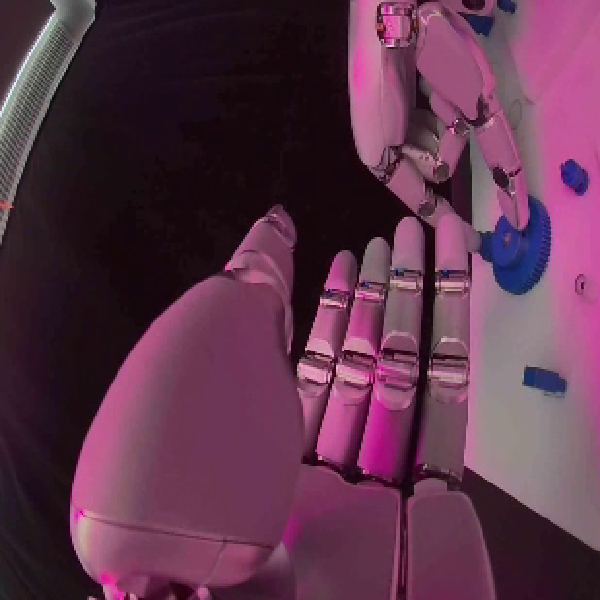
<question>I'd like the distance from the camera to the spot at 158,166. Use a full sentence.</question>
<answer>From where the picture was taken, the spot at 158,166 is about 67.3 cm away.</answer>
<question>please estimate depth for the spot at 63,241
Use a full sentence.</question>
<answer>The distance from the camera to the spot at 63,241 comes out to 65.9 cm.</answer>
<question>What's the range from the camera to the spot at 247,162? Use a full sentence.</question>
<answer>The camera sees the spot at 247,162 at a depth of 65.9 cm.</answer>
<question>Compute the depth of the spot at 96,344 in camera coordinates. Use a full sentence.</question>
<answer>In camera coordinates, the spot at 96,344 has a depth of 60.8 cm.</answer>
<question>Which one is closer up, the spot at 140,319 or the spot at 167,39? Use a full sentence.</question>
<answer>Between the spot at 140,319 and the spot at 167,39, the lens is nearest to the spot at 140,319.</answer>
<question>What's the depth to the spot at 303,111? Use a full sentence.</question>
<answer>The depth of the spot at 303,111 is 67.5 cm.</answer>
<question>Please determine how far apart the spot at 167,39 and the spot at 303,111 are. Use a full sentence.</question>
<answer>The real-world distance between the spot at 167,39 and the spot at 303,111 is approximately 65.8 cm.</answer>
